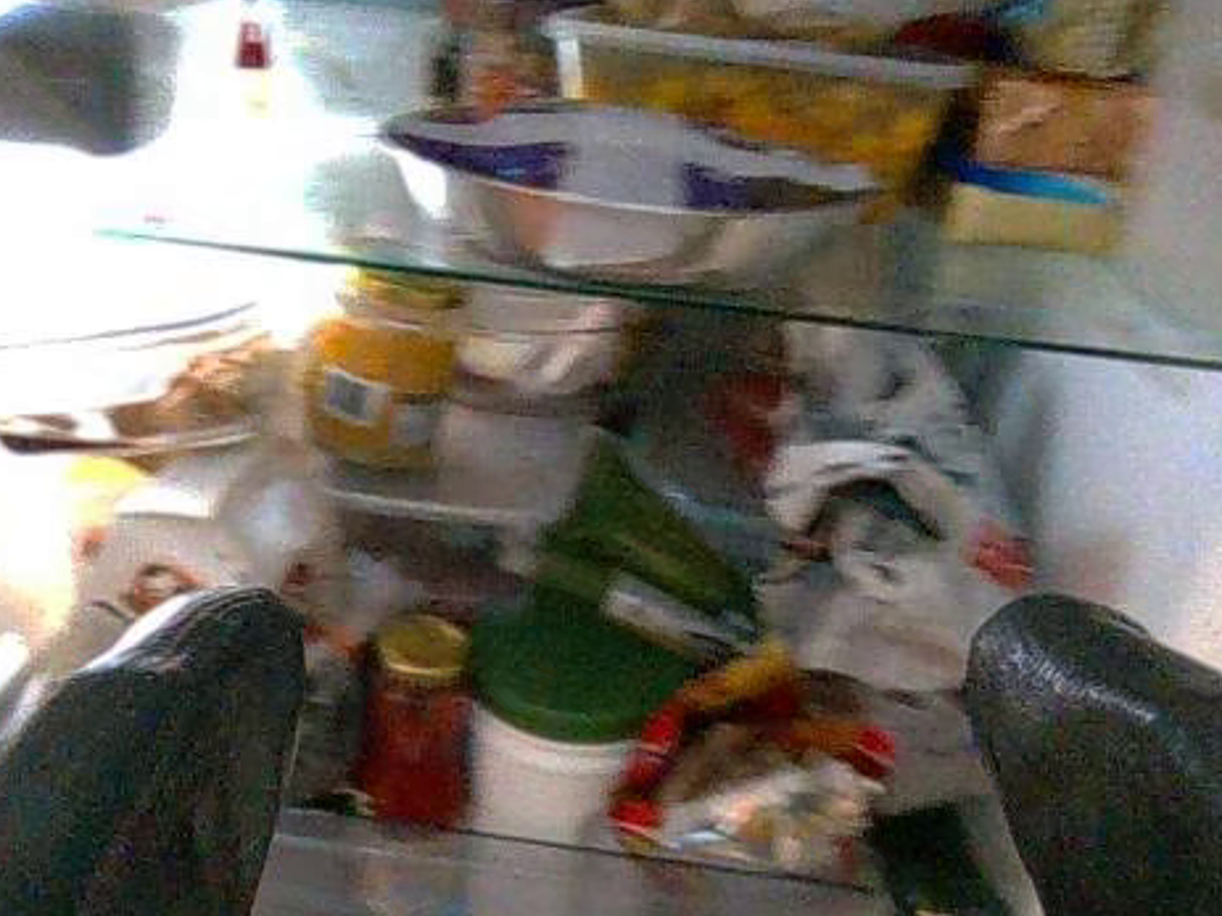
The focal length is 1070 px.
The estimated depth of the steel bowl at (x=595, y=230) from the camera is 30.5 centimetres.
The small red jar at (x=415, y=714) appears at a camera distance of 45.8 centimetres.
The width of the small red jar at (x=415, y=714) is 4.5 centimetres.
